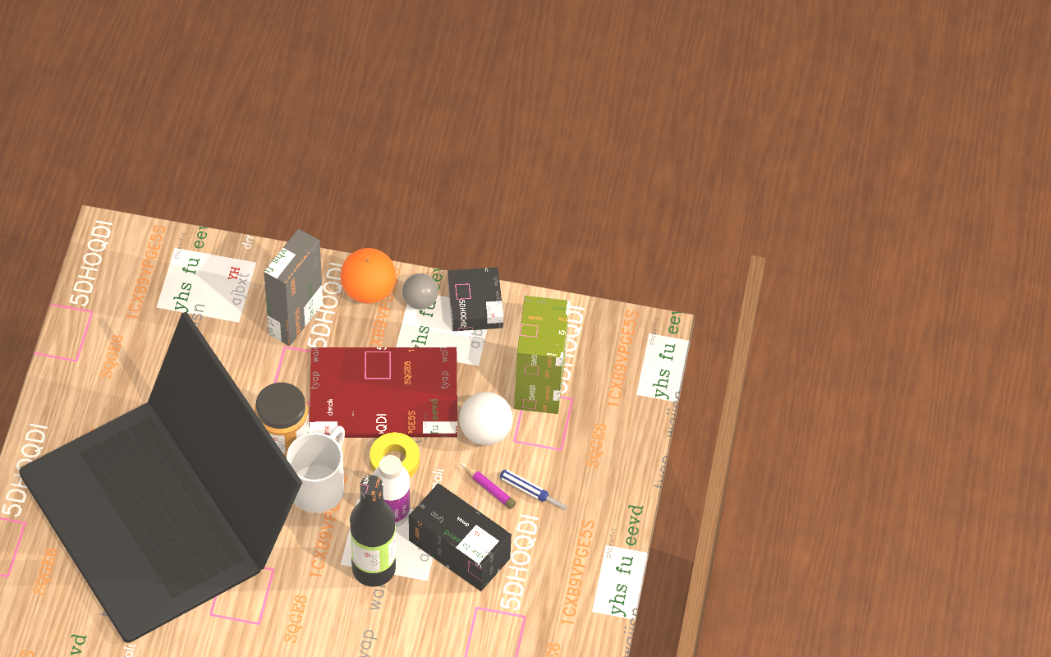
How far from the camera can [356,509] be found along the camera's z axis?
4.13 metres

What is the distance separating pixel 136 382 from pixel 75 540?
268 mm

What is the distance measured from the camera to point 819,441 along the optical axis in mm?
5290

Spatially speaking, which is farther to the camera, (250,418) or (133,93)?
(133,93)

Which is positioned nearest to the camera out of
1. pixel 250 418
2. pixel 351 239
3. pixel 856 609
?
pixel 250 418

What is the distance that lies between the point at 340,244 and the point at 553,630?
4.636 feet

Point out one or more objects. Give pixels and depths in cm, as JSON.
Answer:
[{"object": "bottle", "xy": [395, 487], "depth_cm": 421.6}, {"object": "box", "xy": [541, 354], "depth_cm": 427.3}]

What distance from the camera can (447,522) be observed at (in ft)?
13.85

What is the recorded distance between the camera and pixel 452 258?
215.08 inches

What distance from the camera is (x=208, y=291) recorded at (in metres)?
4.49

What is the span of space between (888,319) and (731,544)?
0.53m

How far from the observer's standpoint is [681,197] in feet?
18.19

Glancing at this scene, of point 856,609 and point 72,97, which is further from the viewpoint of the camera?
point 72,97

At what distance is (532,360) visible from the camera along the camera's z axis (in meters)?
4.29

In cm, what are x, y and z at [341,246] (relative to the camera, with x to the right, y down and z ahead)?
(-32.1, -14.3, 546.9)

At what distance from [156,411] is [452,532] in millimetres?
472

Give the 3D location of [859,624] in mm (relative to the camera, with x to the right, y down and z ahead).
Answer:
(546, 484, 5109)

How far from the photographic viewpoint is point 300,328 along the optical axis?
4454 mm
